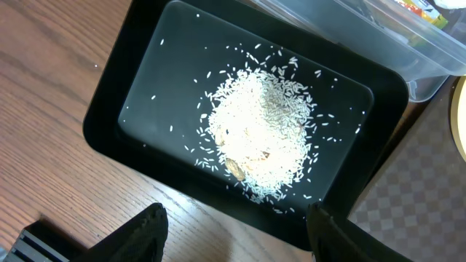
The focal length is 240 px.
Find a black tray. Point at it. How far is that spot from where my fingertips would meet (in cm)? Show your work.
Where the fingertips would meet: pixel (232, 215), depth ≈ 9.5 cm
Black tray: pixel (153, 68), depth ≈ 26.2 cm
Forward = object depth - fingertip depth = 26.2 - 9.5 = 16.7 cm
Right of the fingertips ≈ -9.0 cm
Down from the fingertips ≈ -10.4 cm
Total distance = √(forward² + right² + down²) = √(16.7² + (-9.0)² + (-10.4)²) = 21.6 cm
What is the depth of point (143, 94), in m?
0.265
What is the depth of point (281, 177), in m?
0.261
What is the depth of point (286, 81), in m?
0.253
